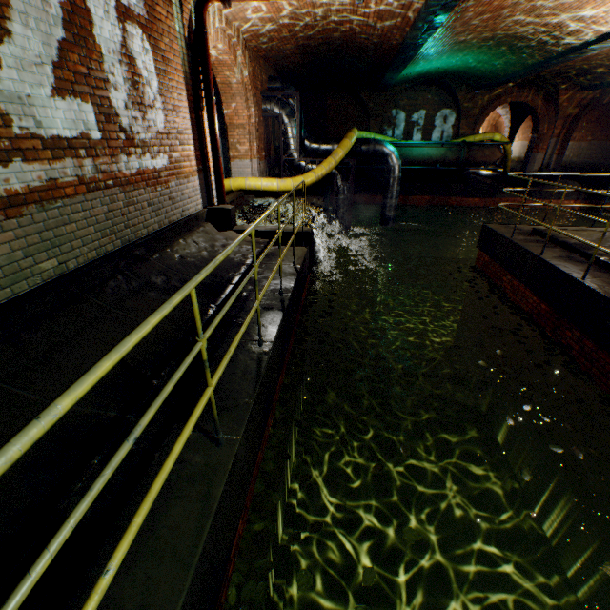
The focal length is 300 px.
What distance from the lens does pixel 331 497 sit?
659 centimetres

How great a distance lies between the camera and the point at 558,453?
5.36 meters

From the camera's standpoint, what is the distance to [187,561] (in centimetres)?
164

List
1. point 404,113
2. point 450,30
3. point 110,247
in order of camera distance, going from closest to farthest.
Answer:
1. point 110,247
2. point 450,30
3. point 404,113

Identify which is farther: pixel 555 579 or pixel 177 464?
pixel 555 579

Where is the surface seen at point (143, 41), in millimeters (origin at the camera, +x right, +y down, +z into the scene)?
(-2324, -3790, 4387)

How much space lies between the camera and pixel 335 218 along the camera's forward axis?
40.4 ft

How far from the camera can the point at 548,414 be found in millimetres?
5652

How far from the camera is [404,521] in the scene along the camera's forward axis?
6.45 meters

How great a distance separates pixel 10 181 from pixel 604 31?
41.3ft

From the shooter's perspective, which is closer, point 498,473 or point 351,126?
point 498,473

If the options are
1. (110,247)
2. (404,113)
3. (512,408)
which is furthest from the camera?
(404,113)

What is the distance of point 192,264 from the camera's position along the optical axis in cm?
493

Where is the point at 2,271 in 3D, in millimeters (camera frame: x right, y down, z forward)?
(-2701, -302, 2723)

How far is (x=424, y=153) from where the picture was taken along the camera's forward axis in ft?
48.2

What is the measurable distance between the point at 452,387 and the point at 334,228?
734cm

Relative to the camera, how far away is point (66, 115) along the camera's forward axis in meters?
3.25

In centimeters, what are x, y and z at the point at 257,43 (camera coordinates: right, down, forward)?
(-138, -763, 890)

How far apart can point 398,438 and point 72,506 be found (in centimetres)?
788

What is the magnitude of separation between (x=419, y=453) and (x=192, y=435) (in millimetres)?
7227

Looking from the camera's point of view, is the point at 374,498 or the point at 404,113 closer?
the point at 374,498

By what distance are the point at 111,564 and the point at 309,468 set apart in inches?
252

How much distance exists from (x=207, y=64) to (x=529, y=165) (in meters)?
19.8
